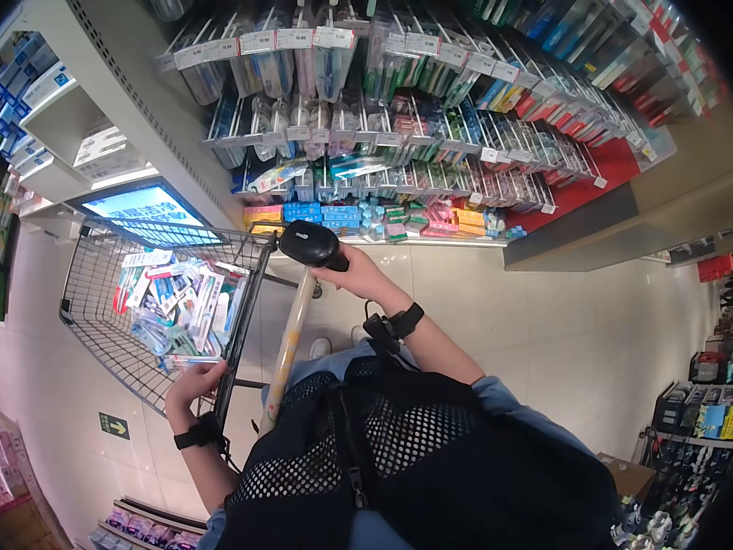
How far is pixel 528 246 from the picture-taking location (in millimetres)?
1447

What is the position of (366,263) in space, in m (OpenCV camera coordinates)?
(0.000, -0.017, 0.418)

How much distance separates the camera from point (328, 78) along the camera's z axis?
0.515 m

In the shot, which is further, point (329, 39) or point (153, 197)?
point (153, 197)

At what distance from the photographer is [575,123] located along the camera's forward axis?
2.150 feet

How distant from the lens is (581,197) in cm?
91.9

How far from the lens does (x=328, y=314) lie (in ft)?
4.479

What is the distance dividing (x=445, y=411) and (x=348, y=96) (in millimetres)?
800

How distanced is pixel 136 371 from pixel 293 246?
0.598m

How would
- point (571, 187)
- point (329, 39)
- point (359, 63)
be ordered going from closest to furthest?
point (329, 39) → point (359, 63) → point (571, 187)

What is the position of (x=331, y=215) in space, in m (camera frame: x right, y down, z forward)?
(-0.157, -0.268, 1.238)

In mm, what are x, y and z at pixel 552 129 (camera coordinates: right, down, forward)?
(701, -539, 772)

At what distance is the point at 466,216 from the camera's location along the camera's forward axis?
1.334 meters

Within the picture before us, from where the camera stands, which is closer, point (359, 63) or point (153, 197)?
point (359, 63)

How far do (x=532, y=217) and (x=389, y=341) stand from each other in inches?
50.34

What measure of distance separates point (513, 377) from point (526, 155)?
151.2 centimetres

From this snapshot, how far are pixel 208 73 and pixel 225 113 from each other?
6.99 inches

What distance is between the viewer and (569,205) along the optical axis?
3.336 ft

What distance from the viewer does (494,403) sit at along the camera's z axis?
0.319 meters

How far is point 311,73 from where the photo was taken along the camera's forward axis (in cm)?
52.2

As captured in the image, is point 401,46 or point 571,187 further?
point 571,187

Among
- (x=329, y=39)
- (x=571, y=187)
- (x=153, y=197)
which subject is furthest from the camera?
(x=571, y=187)

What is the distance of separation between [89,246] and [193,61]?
0.747m
